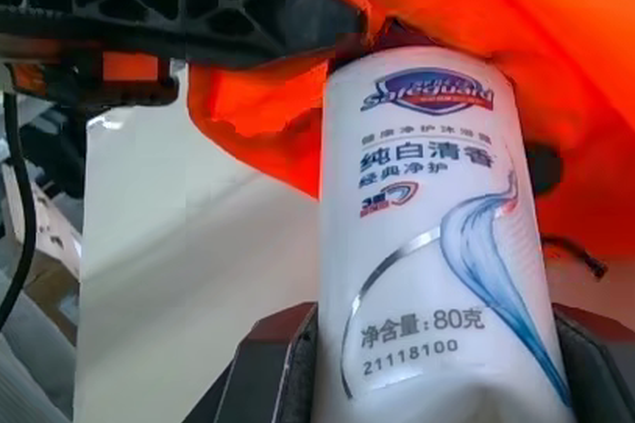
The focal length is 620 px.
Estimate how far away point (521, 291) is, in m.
0.080
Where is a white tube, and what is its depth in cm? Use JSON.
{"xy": [442, 284], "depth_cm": 7.8}
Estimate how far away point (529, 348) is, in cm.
7.3
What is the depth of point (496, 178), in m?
0.096
